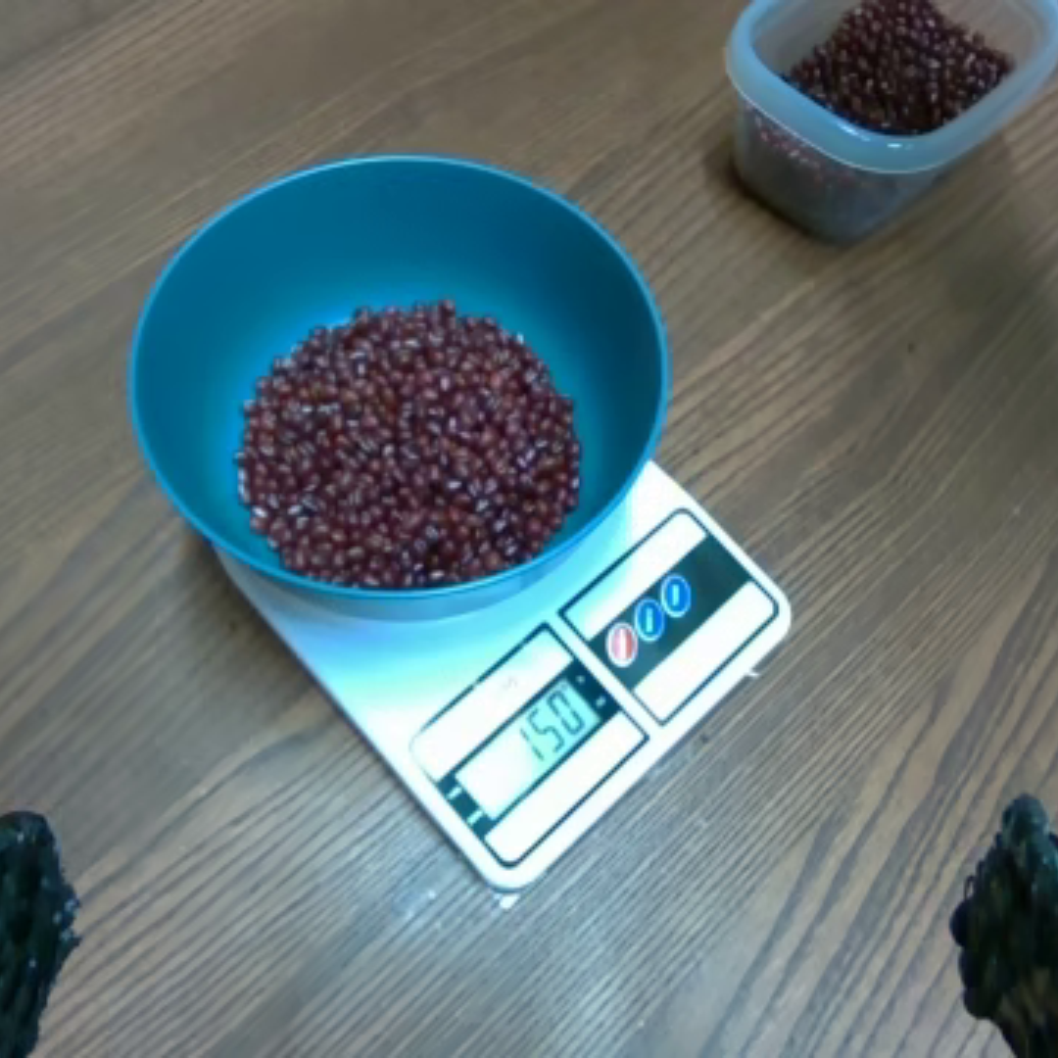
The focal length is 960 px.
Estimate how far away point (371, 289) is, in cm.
36.8
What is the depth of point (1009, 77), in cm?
42.4
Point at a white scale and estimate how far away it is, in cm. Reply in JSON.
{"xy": [521, 700], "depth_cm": 33.6}
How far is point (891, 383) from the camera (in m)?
0.432
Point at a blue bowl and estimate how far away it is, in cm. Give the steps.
Position in the image: (371, 233)
Opposite edges: (226, 550), (571, 205)
Span in the image = sqrt((571 - 226)^2 + (550 - 205)^2) = 488 px
Actual span: about 16.5 cm
Distance from the camera = focal length * actual span / span in the image = 960 * 16.5 / 488 = 32.5 cm
